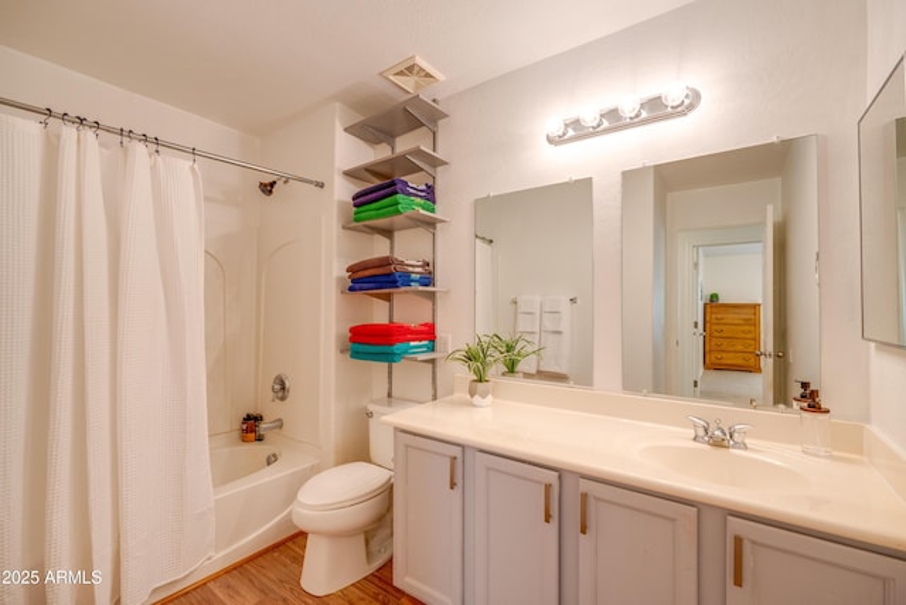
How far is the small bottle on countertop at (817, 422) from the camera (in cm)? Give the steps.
Opposite edges: (814, 388), (815, 455)
Real span ≈ 20.9 cm
Apparent span = √((815 − 814)² + (455 − 388)²) = 67 px
Focal length ≈ 370 px
Depth = focal length × real span / apparent span = 370 × 20.9 / 67 = 115.4 cm
